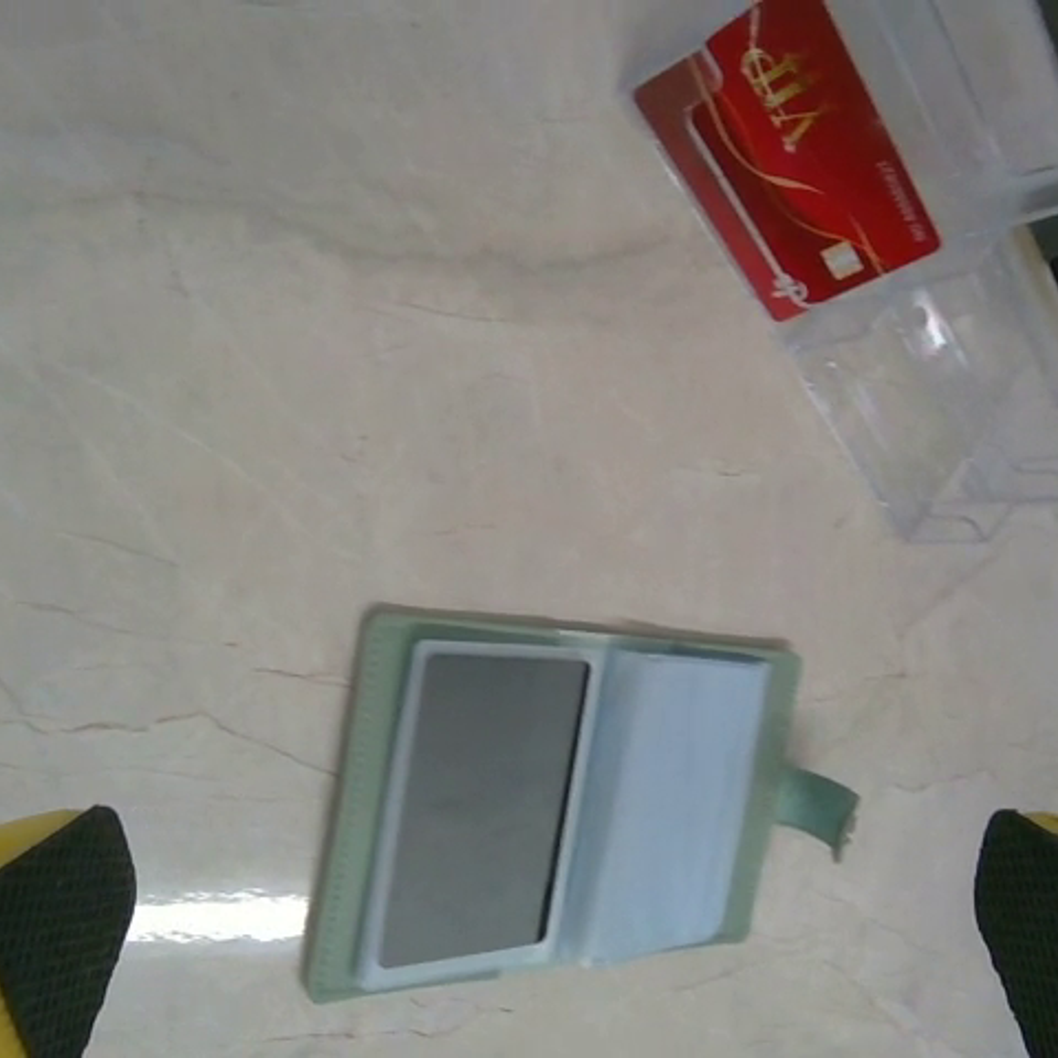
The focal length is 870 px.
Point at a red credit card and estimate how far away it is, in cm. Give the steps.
Location: (768, 126)
Edges: (698, 200), (875, 112)
Span in the image = √((875 − 698)² + (200 − 112)²) = 198 px
Real span ≈ 5.3 cm
Distance from the camera = focal length × real span ÷ span in the image = 870 × 5.3 ÷ 198 = 23.3 cm
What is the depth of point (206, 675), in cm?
20.5
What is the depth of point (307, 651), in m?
0.217
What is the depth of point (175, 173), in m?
0.189
